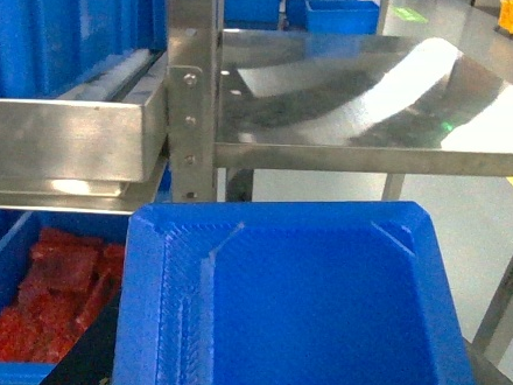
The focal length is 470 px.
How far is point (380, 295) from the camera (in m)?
0.063
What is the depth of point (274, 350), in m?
0.061
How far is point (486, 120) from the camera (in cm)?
73.0
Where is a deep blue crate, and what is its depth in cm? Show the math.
Pixel: (280, 322)
Edges: (118, 323), (457, 323)
Size in the image = 457 − 118 = 339 px
True size ≈ 4.5 cm
Depth = focal length × true size ÷ size in the image = 470 × 4.5 ÷ 339 = 6.2 cm
